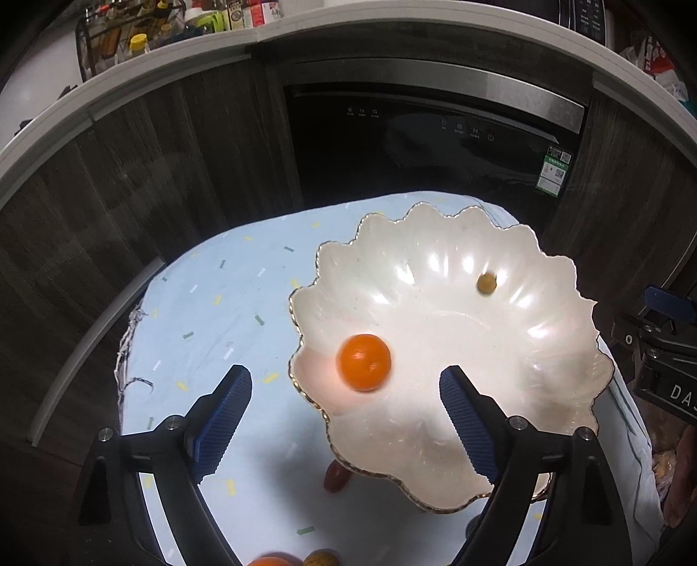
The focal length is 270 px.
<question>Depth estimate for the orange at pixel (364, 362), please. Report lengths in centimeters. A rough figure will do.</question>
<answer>~19 cm</answer>
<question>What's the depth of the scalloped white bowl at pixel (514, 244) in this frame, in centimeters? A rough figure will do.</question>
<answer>~24 cm</answer>
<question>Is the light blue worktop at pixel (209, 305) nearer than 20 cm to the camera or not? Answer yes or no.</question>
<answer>no</answer>
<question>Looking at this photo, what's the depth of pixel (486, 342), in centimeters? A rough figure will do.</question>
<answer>~23 cm</answer>
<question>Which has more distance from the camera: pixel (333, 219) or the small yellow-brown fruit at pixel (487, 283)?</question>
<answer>pixel (333, 219)</answer>
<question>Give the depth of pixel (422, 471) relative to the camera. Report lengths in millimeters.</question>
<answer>~150 mm</answer>
